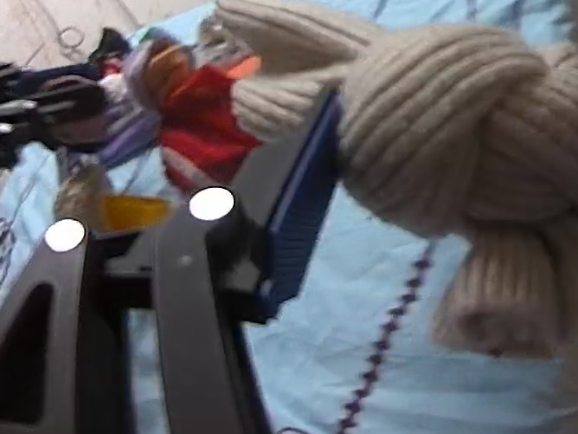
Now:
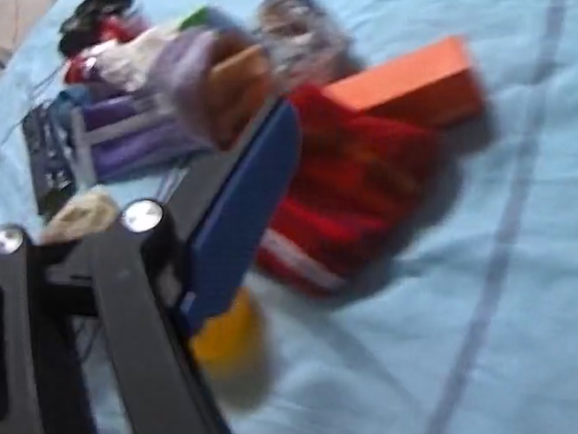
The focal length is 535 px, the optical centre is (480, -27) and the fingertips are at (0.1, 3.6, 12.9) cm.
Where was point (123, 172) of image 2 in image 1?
[118, 159]
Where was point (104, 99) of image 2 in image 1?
[107, 115]
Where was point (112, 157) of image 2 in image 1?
[109, 150]
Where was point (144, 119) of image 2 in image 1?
[127, 119]
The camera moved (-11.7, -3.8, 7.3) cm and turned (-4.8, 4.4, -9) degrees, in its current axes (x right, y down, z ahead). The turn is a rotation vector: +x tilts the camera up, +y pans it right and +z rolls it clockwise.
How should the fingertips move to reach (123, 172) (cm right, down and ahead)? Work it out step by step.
Same point in image 1: (118, 159)
Lens distortion: significant, but it mostly cancels in the depth
With the camera's turn undone = (118, 159) rotated by (4.8, -4.4, 9) degrees = (41, 56)
Shift in y = 56 - 172 = -116 px
Pixels from centre = 56 - (-27) = 83 px
Depth = (focal length * move down - pixels from centre * move ahead) / shift = (535 * (-3.8) - 83 * 7.3) / (-116) = (-2033 - 605.9) / (-116) = -2638.9 / (-116) = 22.7 cm
Right of the camera ≈ -19.4 cm
Down from the camera ≈ 10.8 cm
From the fingertips = (right, down, depth) - fingertips = (-19.4, 10.8, 22.7) - (0.1, 3.6, 12.9) = (-19.5, 7.2, 9.8) cm
Between the fingers? no
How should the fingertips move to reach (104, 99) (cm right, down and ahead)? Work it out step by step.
Same point in image 1: (107, 115)
Lens distortion: significant, but it mostly cancels in the depth
With the camera's turn undone = (107, 115) rotated by (4.8, -4.4, 9) degrees = (33, 10)
Shift in y = 10 - 99 = -89 px
Pixels from centre = 10 - (-27) = 37 px
Depth = (focal length * move down - pixels from centre * move ahead) / shift = (535 * (-3.8) - 37 * 7.3) / (-89) = (-2033 - 270.1) / (-89) = -2303.1 / (-89) = 25.9 cm
Right of the camera ≈ -22.9 cm
Down from the camera ≈ 7.6 cm
From the fingertips = (right, down, depth) - fingertips = (-22.9, 7.6, 25.9) - (0.1, 3.6, 12.9) = (-23.0, 4.0, 13.0) cm
Between the fingers? no
